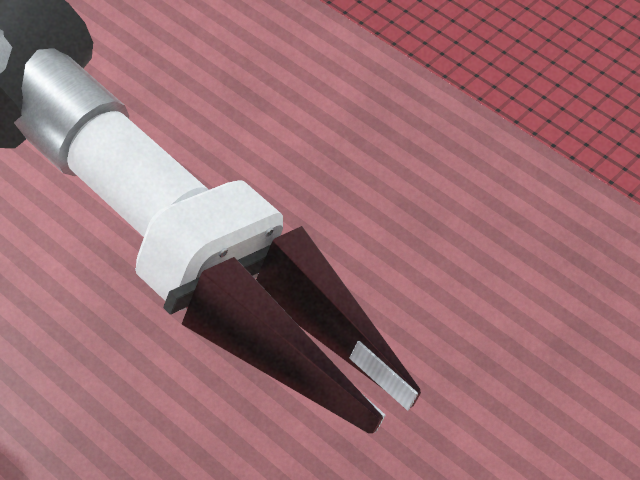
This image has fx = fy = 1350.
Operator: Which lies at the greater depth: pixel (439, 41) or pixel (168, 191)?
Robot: pixel (439, 41)
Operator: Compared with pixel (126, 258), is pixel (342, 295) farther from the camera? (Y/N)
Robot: N
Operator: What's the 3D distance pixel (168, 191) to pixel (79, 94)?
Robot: 7.6 cm
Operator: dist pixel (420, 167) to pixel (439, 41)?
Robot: 142.3 cm
